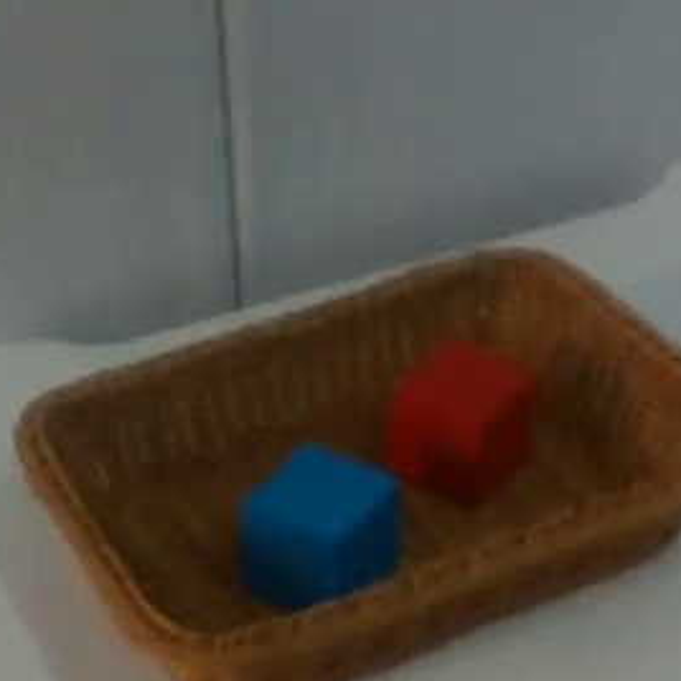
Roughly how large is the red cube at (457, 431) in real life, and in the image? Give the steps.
Physical size ~ 6.8 cm
Edges: (429, 488), (496, 354)
Apparent size = sqrt((496 - 429)**2 + (488 - 354)**2) = 150 px
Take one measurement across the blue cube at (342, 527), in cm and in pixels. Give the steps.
Physical size ~ 6.7 cm
Edges: (242, 527), (400, 527)
Apparent size = 400 - 242 = 158 px
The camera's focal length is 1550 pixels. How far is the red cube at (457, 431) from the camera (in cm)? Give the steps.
Distance = focal length * physical size / apparent size = 1550 * 6.8 / 150 = 70.3 cm
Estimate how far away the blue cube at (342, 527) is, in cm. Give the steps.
Distance = focal length * physical size / apparent size = 1550 * 6.7 / 158 = 65.7 cm
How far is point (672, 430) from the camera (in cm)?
69.8
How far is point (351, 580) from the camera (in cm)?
64.4
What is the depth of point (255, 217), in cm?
87.2
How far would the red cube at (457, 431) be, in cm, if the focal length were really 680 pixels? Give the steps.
Distance = focal length * physical size / apparent size = 680 * 6.8 / 150 = 30.8 cm
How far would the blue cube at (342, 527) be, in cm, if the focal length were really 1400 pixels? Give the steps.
Distance = focal length * physical size / apparent size = 1400 * 6.7 / 158 = 59.4 cm
